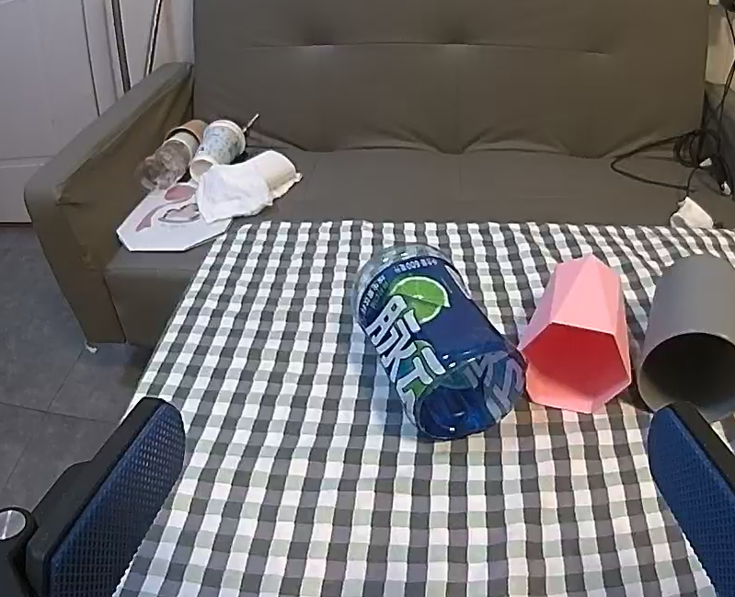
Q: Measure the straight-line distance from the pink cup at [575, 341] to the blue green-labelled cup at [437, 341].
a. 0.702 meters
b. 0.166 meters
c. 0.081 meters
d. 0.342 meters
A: c
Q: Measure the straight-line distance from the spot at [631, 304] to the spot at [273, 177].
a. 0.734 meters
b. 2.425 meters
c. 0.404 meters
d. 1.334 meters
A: a
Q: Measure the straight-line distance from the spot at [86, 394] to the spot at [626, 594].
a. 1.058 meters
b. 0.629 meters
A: a
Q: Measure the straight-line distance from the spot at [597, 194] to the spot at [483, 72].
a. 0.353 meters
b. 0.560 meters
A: a
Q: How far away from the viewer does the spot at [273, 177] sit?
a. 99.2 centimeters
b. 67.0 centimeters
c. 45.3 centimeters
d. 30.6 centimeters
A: a
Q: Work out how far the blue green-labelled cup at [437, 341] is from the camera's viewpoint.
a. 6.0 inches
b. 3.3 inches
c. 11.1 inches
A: c
